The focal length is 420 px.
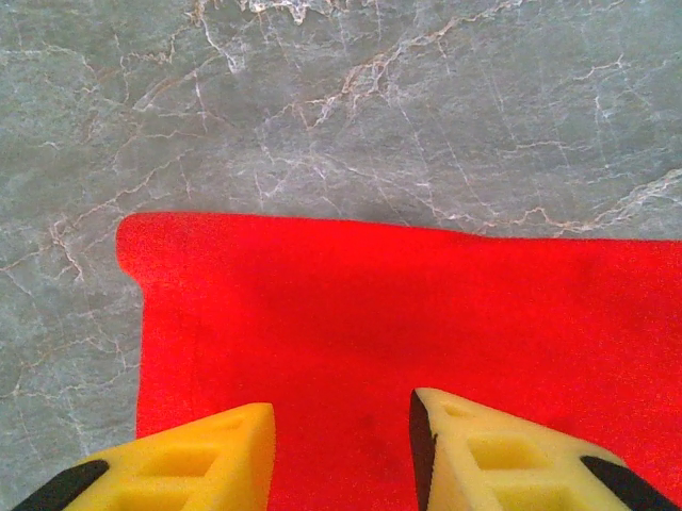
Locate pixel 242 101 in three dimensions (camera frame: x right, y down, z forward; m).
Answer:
(-0.030, -0.049, 0.132)

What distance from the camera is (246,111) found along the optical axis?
132 mm

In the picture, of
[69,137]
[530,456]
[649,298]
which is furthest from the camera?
[69,137]

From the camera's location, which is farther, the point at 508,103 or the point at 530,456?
the point at 508,103

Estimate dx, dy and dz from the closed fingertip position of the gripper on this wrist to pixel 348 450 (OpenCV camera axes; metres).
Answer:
(0.003, 0.026, 0.036)

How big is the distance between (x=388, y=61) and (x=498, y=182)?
0.049 m

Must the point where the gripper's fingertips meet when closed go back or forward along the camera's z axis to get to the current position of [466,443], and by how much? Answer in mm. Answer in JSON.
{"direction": "back", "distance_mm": 25}

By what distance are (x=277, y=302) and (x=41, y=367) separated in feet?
0.291

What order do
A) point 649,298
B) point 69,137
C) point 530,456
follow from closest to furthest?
point 530,456, point 649,298, point 69,137

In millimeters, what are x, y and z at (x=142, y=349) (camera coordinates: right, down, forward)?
(-64, 31, 139)

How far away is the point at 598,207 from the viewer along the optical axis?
0.396ft

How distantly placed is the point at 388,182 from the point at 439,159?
0.66 inches

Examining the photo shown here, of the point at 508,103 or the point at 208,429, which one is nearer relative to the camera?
the point at 208,429

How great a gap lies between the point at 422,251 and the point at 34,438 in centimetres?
14.8

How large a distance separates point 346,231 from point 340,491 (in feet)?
0.268

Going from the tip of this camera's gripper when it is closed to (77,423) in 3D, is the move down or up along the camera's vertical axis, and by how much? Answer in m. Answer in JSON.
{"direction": "down", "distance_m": 0.023}

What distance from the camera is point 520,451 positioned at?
70 millimetres

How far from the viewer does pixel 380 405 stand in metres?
0.128

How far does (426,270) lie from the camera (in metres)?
0.125

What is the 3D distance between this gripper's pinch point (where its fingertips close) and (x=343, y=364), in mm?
35

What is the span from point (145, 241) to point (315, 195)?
0.191 ft

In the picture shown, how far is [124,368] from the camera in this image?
140mm

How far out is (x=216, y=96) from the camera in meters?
0.133

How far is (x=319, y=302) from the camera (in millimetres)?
129

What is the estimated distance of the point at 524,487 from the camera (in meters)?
0.057

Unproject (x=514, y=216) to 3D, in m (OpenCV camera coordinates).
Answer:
(0.053, -0.012, 0.123)

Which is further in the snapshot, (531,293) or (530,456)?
(531,293)
